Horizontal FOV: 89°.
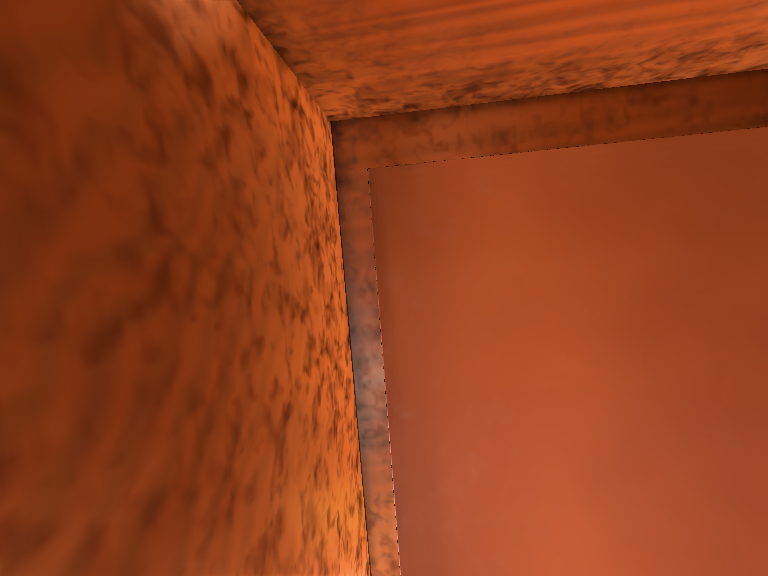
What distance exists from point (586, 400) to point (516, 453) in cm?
11.4

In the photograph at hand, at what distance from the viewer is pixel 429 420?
53.2 centimetres

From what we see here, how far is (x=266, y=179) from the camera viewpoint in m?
0.383

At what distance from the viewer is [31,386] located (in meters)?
0.148

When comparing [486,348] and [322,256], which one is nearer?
[486,348]

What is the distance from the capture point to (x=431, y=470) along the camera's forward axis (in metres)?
0.539

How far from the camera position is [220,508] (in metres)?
0.267

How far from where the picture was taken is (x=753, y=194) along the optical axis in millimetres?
461

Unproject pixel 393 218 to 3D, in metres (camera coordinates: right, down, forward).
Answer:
(0.012, -0.090, 0.510)

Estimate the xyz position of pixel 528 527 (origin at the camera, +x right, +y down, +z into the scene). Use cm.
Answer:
(19.5, 32.4, 53.2)

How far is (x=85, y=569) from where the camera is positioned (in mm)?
165

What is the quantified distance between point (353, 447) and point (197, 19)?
0.620 metres

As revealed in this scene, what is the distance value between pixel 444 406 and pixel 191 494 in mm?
353

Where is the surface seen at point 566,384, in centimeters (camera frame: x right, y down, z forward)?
(23.5, 12.4, 50.7)

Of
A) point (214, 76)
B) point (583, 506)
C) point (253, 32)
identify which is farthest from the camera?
point (583, 506)

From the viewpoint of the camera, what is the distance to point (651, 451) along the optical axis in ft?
1.652

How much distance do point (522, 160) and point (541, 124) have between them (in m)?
0.204

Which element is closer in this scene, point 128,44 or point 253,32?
point 128,44

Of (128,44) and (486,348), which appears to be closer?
(128,44)

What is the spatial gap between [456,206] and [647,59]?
1.094ft

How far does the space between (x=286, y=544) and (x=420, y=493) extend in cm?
22.8

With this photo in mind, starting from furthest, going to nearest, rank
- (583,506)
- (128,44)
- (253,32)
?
1. (583,506)
2. (253,32)
3. (128,44)

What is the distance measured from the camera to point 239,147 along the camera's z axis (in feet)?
1.084
